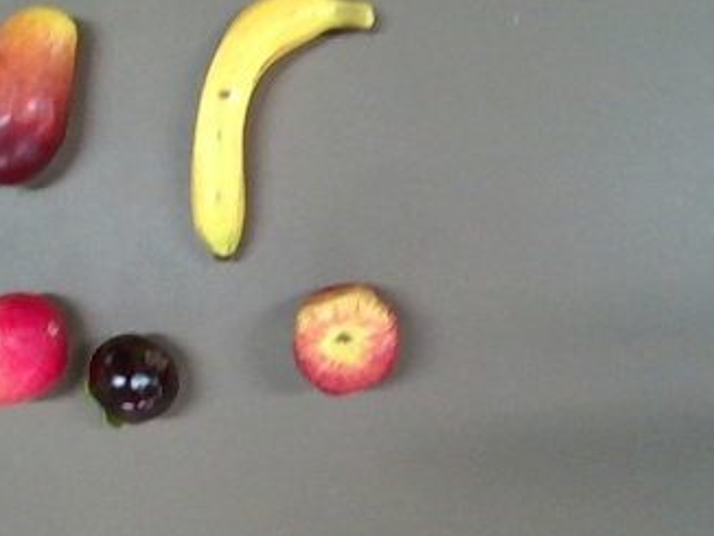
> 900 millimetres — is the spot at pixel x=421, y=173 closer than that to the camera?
yes
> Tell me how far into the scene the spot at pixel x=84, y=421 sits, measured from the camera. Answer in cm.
58.7 centimetres
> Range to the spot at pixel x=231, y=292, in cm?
58.8 centimetres
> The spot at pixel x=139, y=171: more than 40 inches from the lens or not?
no
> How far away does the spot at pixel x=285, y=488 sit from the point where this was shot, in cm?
58.8 centimetres
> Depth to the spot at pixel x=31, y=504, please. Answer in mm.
587 millimetres
